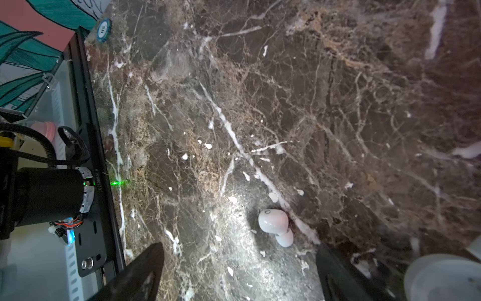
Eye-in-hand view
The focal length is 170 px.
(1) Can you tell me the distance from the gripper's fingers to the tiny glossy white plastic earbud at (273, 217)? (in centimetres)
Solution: 4.2 cm
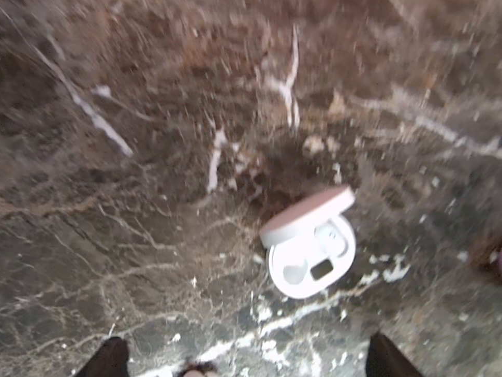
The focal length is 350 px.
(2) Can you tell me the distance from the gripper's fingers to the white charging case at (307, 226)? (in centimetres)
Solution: 9.6 cm
